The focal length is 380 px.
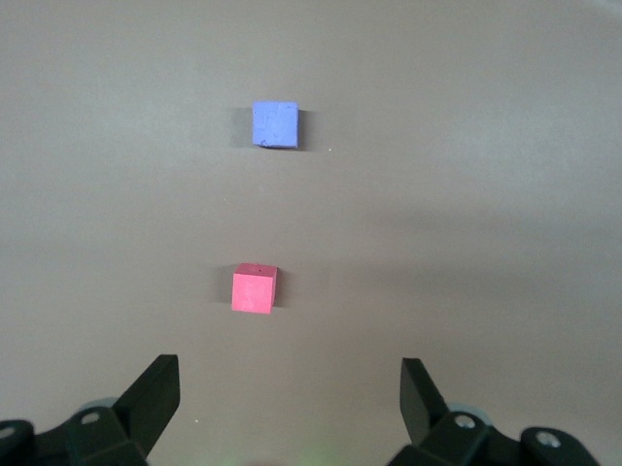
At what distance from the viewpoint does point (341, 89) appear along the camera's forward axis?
0.569m

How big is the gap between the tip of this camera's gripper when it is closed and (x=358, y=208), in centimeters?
45.9

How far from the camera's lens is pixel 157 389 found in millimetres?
130

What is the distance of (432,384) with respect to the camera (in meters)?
0.127

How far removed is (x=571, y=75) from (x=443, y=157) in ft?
0.739

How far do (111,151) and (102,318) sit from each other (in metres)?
0.280

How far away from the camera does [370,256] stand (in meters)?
0.618

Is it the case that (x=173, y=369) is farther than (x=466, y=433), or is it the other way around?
(x=173, y=369)

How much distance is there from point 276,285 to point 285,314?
0.052 meters

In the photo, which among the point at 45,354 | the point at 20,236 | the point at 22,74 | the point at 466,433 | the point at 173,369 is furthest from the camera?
the point at 45,354

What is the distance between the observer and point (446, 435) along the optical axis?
3.93 inches

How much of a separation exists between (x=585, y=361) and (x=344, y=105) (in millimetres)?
607

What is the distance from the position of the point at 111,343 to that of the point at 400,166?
569 mm

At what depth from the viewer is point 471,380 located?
66.0 cm

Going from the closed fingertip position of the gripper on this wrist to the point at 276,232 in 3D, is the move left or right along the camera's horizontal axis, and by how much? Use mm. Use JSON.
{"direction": "left", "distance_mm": 50}

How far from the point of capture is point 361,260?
0.619 metres

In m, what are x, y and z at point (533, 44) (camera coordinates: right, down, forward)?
(0.328, -0.289, 0.558)

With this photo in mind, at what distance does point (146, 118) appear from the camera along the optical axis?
57.5cm

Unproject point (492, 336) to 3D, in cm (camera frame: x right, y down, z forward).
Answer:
(30.7, 17.1, 64.5)

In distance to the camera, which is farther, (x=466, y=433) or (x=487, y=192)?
(x=487, y=192)

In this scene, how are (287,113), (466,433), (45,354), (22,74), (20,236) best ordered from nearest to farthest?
1. (466,433)
2. (287,113)
3. (22,74)
4. (20,236)
5. (45,354)

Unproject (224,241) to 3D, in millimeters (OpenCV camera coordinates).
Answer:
(-146, 7, 611)

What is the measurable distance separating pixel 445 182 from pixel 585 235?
9.96 inches

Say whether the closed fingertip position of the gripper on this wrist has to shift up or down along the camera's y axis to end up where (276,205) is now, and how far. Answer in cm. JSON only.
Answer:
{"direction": "up", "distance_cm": 11.3}

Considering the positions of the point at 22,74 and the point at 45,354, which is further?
the point at 45,354

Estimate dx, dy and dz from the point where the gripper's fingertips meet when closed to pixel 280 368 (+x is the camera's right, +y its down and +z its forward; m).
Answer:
(-0.048, 0.166, 0.489)

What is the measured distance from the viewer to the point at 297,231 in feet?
1.999
